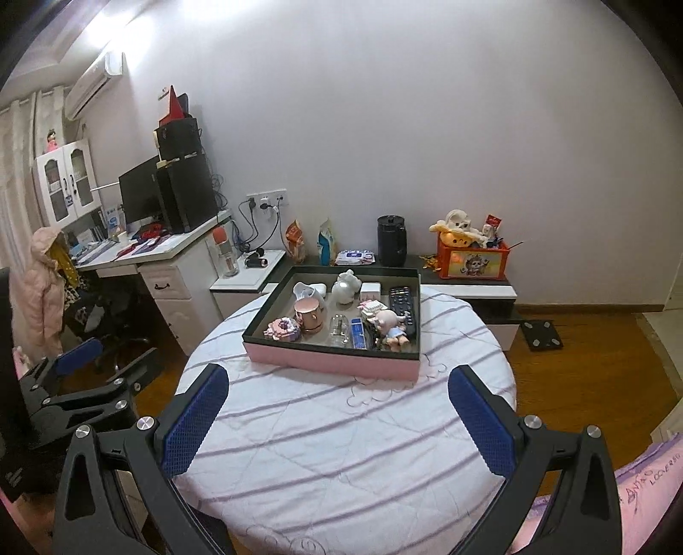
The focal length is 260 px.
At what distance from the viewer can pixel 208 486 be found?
0.245m

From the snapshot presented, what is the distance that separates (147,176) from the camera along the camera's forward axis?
1.203 m

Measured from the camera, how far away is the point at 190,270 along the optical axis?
1113mm

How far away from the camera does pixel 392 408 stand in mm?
333

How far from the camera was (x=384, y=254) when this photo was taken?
1.255 meters

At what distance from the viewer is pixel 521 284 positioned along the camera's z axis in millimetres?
1307

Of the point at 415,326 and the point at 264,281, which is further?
the point at 264,281

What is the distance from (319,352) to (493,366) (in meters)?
0.279

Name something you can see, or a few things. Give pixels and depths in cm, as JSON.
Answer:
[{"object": "long black remote control", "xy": [401, 305], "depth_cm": 48.8}]

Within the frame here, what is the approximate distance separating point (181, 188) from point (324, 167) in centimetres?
72.2

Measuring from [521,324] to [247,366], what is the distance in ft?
5.144

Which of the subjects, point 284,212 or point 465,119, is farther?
point 284,212

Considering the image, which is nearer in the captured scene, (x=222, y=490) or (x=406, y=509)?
(x=406, y=509)

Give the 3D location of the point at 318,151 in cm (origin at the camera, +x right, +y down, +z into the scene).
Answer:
(-8.8, -68.9, 115.6)

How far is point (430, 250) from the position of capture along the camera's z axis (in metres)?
1.328

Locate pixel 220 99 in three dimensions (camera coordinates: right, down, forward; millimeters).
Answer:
(-629, -1048, 1044)

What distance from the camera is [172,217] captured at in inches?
43.53

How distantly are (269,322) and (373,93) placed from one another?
3.660 feet
